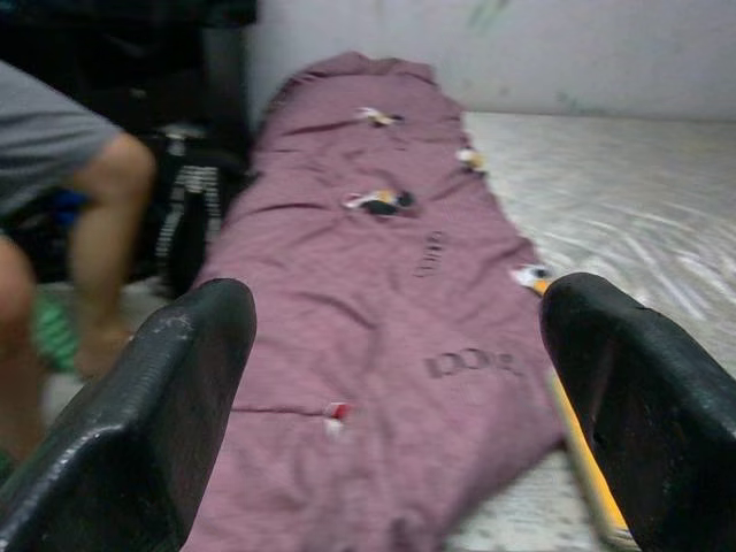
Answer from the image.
Prompt: How much distance separates the camera from the point at <17, 153>?
Response: Maybe 0.760 m.

Prompt: how far away is the point at <251, 403> from the camera in this shot
Response: That's 0.428 m.

Prompt: Please report the distance between the lens and the point at <714, 202>.
Response: About 0.927 m.

Prompt: Along the viewing direction, how far away is the point at <451, 127>?
Response: About 1.181 m from the camera.

